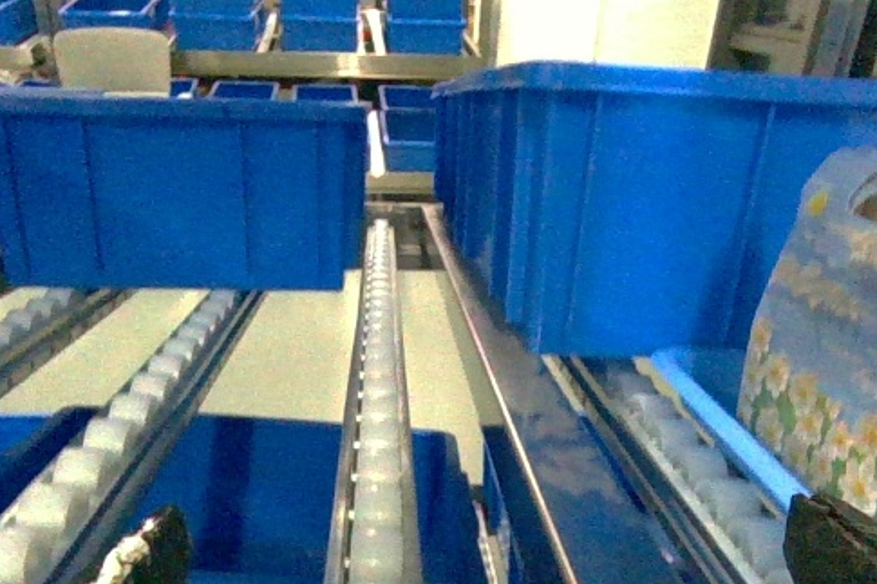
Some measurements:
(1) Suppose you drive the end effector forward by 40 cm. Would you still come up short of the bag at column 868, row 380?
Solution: no
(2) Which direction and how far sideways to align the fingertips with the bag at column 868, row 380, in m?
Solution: right by 0.162 m
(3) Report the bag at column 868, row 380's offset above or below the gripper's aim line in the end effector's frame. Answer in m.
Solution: down by 0.080 m
